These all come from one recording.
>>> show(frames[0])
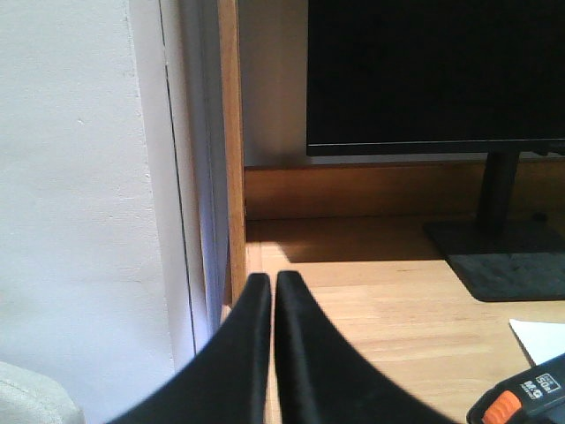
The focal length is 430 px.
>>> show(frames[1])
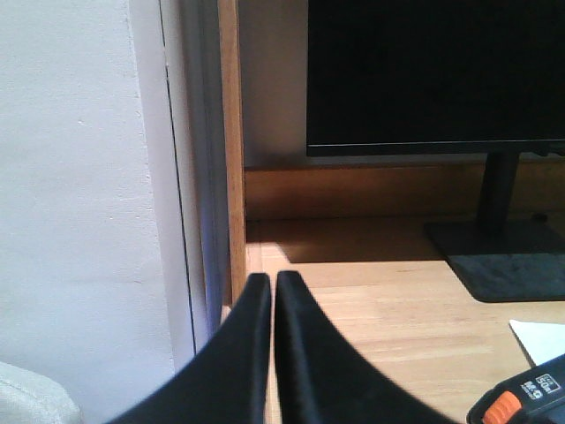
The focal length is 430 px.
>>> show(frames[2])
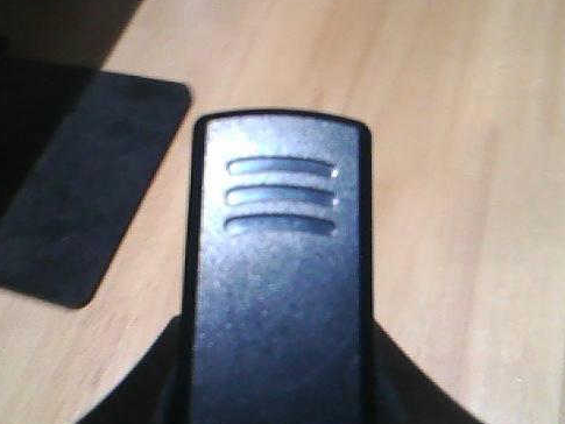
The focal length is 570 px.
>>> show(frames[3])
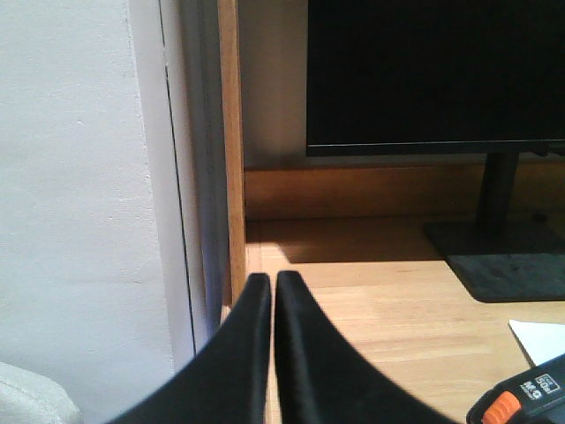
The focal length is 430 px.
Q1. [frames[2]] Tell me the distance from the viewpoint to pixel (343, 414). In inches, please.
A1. 3.1

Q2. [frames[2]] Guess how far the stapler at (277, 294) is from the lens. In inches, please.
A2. 3.5

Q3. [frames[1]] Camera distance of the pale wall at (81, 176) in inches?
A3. 15.2

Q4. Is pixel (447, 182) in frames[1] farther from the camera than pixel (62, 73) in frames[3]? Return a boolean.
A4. True

